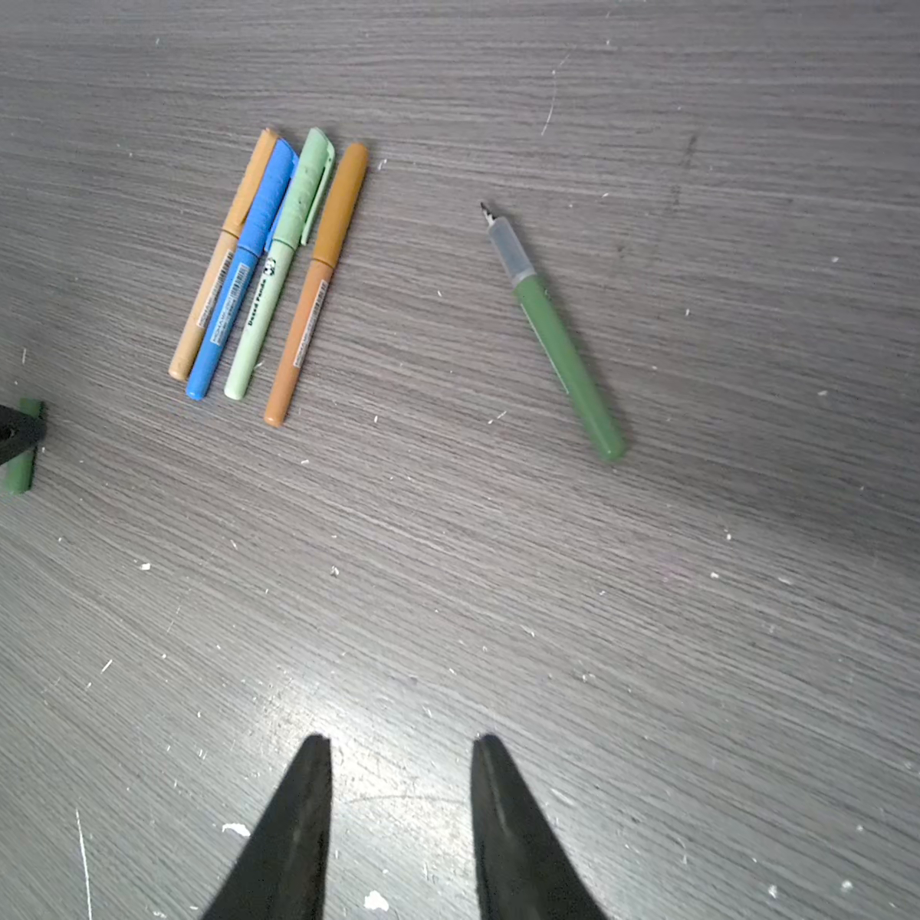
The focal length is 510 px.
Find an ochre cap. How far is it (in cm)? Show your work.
Location: (347, 183)
Endpoints: (322, 261), (359, 144)
Size in pixels = sqrt((359 - 322)^2 + (261 - 144)^2) = 123 px
Real size ≈ 5.8 cm
Distance from the camera = focal length * real size / size in pixels = 510 * 5.8 / 123 = 24.0 cm
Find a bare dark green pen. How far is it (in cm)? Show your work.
Location: (572, 372)
Endpoints: (485, 205), (617, 459)
Size in pixels = sqrt((617 - 485)^2 + (459 - 205)^2) = 286 px
Real size ≈ 12.1 cm
Distance from the camera = focal length * real size / size in pixels = 510 * 12.1 / 286 = 21.6 cm
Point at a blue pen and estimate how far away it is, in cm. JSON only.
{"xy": [265, 208], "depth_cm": 27.7}
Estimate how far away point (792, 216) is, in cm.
19.6
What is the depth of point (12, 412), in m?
0.311
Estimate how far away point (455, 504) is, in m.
0.230
